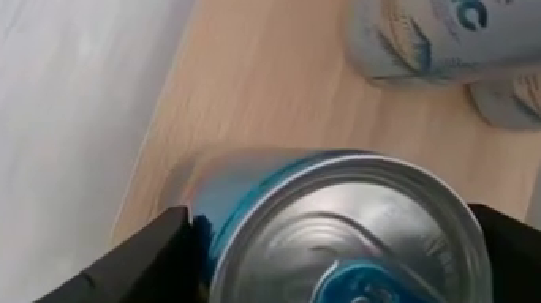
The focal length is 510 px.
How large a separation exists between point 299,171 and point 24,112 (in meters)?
0.29

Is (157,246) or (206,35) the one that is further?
(206,35)

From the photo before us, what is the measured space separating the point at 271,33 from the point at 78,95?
0.17 meters

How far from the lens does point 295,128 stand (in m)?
0.23

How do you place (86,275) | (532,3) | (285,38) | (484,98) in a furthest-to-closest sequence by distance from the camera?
(484,98) → (285,38) → (532,3) → (86,275)

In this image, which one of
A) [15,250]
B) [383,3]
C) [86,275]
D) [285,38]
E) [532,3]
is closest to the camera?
[86,275]

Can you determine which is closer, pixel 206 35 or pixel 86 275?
pixel 86 275

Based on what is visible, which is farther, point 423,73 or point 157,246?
point 423,73

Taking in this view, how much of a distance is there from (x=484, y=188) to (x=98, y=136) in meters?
0.24

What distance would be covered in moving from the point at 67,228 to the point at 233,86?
0.18m

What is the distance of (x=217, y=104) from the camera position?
0.21 m

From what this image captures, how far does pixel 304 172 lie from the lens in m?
0.09

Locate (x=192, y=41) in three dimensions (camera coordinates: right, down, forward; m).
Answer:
(-0.032, -0.045, 0.211)

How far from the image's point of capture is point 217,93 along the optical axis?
0.704ft

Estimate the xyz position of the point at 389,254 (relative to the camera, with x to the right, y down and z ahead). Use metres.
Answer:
(0.021, 0.018, 0.089)

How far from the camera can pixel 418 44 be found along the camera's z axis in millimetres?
185

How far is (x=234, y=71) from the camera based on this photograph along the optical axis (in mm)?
216

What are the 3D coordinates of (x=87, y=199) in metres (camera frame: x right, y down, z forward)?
(-0.121, 0.032, 0.340)

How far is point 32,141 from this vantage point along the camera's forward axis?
32.9cm

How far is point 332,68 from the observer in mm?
231

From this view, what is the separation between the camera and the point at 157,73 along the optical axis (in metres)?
0.35

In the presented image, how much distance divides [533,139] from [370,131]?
0.10 m

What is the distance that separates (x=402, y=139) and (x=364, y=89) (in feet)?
0.10
